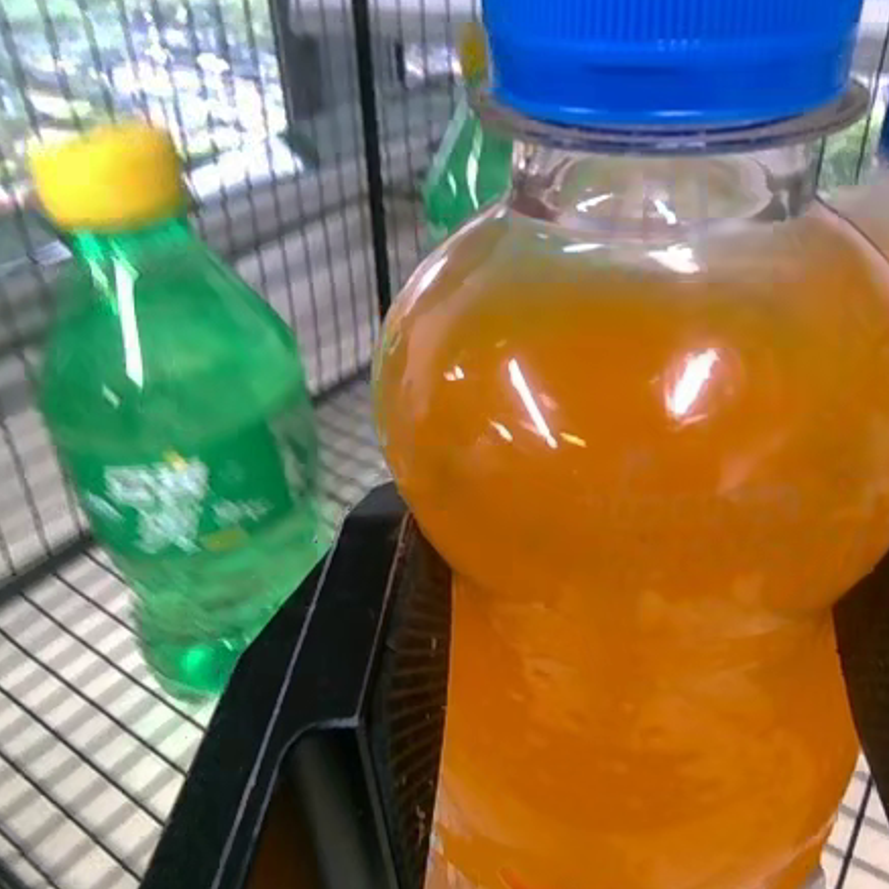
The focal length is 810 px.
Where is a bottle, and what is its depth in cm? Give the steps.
Location: (175, 399)
Edge pixels: (57, 451), (297, 355)
Apparent size = √((297 - 57)² + (451 - 355)²) = 258 px
Physical size ≈ 6.2 cm
Depth = focal length · physical size / apparent size = 810 · 6.2 / 258 = 19.5 cm
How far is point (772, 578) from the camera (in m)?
0.069
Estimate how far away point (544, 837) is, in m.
0.096
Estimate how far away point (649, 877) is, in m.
0.094
